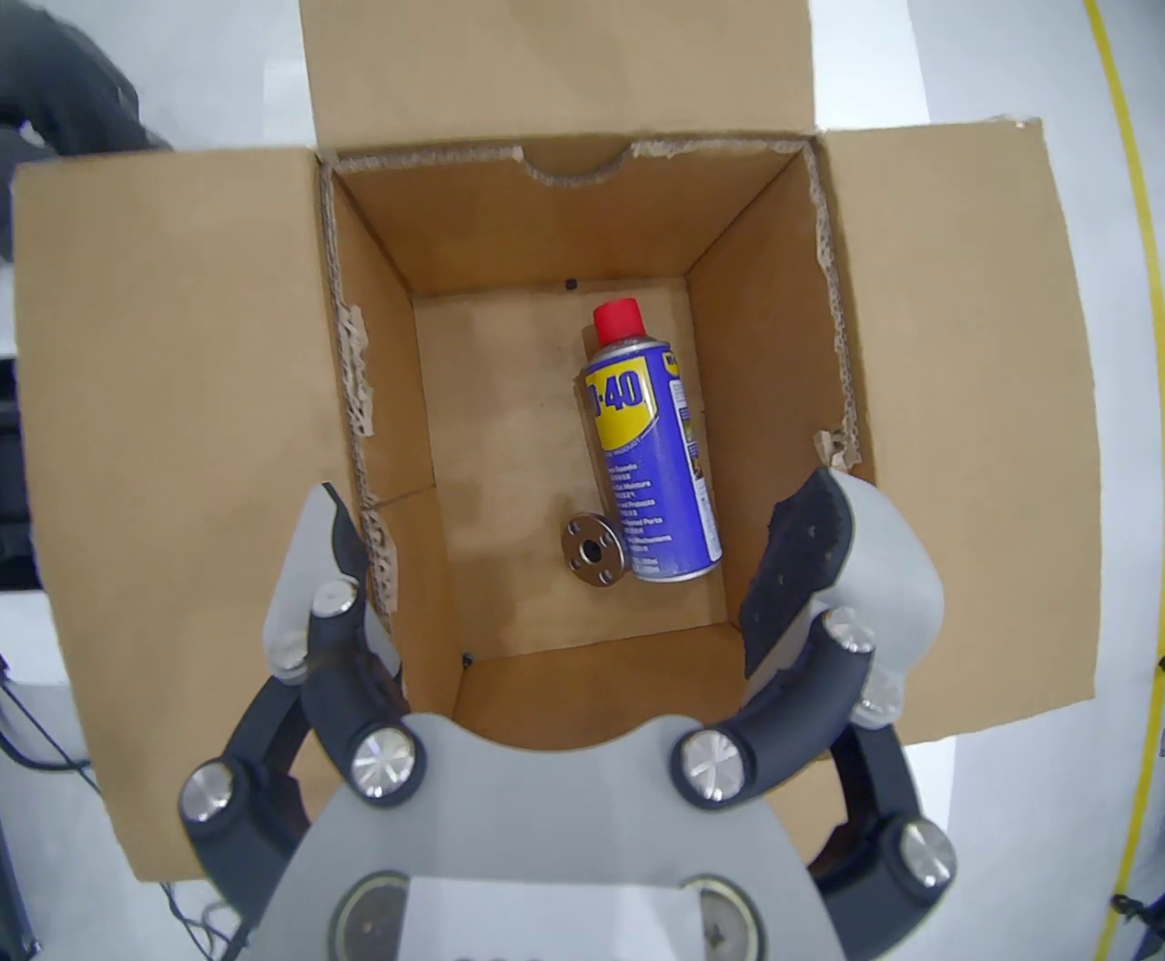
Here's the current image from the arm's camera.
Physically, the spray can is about 19.4 cm in length.
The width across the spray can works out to 6.2 cm.
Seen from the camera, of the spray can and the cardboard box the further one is the spray can.
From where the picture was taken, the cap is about 29.5 cm away.
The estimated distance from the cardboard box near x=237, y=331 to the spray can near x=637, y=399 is 20.9 cm.
